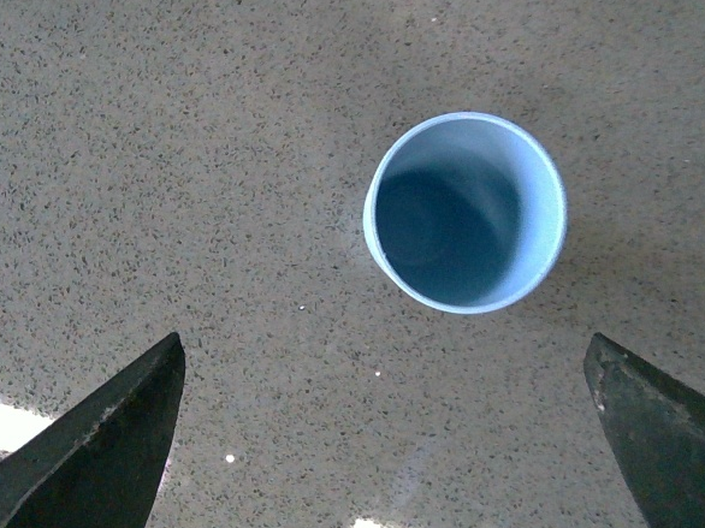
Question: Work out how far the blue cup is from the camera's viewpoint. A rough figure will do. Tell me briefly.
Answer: From the lens, the blue cup is about 27 centimeters away.

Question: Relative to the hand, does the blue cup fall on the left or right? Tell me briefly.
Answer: To grasp the blue cup, the jaws have to slide right.

